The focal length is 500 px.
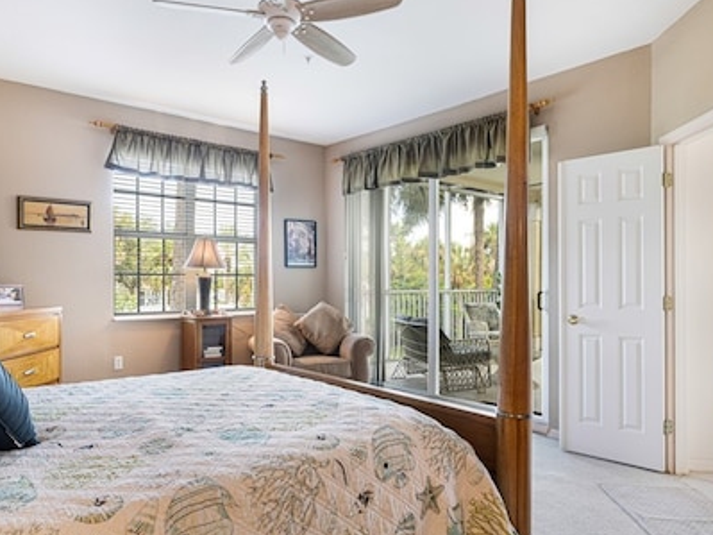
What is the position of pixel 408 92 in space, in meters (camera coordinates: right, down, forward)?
(0.41, -1.42, 4.13)

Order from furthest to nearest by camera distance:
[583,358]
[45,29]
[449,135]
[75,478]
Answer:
[449,135], [583,358], [45,29], [75,478]

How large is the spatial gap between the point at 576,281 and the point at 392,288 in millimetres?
2049

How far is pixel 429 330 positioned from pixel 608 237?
6.04 feet

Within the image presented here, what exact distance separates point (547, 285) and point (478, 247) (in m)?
1.17

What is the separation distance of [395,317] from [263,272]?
2822 mm

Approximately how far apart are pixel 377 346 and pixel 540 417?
175cm

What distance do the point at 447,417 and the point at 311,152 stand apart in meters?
4.35

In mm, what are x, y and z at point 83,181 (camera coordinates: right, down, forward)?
(-2284, -711, 4083)

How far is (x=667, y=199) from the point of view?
127 inches

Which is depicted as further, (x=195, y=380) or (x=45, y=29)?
(x=45, y=29)

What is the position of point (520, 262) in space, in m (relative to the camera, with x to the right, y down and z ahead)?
(0.50, -0.01, 1.56)

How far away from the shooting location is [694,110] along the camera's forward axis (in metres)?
2.95

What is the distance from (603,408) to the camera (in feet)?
11.2

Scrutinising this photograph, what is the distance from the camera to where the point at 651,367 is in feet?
10.6

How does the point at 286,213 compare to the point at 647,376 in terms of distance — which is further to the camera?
the point at 286,213

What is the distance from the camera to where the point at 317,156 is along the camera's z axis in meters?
5.66

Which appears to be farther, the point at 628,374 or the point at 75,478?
the point at 628,374

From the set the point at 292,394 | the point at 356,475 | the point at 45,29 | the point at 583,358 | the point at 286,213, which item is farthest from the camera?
the point at 286,213

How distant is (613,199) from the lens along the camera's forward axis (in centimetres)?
340

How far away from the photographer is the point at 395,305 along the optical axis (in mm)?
5245

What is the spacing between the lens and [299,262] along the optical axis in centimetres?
547

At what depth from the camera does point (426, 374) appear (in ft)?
16.0
